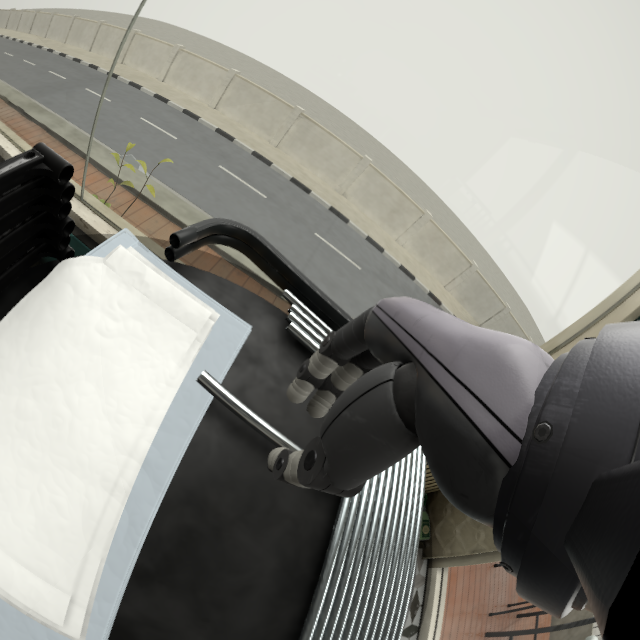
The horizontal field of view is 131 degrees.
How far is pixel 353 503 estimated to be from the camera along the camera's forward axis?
231 mm

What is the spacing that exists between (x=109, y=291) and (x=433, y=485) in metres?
1.282

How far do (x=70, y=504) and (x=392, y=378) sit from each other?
0.211 m

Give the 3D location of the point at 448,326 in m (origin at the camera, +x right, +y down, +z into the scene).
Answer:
(0.037, 0.002, 0.076)

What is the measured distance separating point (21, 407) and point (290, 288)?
0.313m

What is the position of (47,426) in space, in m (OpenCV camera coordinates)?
(-0.187, 0.073, 0.117)

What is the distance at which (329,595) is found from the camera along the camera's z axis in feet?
0.516

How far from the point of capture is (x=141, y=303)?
0.704ft

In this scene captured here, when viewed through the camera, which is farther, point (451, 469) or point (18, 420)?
point (18, 420)

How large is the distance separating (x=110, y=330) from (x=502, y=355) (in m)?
0.251

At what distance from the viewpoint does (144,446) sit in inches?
6.37

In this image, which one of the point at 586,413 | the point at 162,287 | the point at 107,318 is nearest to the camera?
the point at 586,413

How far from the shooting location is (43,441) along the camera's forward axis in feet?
0.359

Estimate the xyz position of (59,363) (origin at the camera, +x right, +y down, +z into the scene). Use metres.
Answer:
(-0.194, 0.032, 0.143)

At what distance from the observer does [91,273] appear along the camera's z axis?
0.191 m

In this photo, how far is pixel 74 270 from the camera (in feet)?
0.589

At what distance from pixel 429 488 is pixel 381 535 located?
105.6cm

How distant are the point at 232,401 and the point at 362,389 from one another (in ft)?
0.558

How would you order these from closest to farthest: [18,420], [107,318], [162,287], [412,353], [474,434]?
1. [474,434]
2. [412,353]
3. [18,420]
4. [107,318]
5. [162,287]

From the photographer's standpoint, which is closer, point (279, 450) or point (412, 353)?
point (412, 353)

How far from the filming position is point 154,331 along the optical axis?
0.697 feet

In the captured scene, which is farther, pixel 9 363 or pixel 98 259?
pixel 98 259

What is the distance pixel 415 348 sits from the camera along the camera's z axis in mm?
78
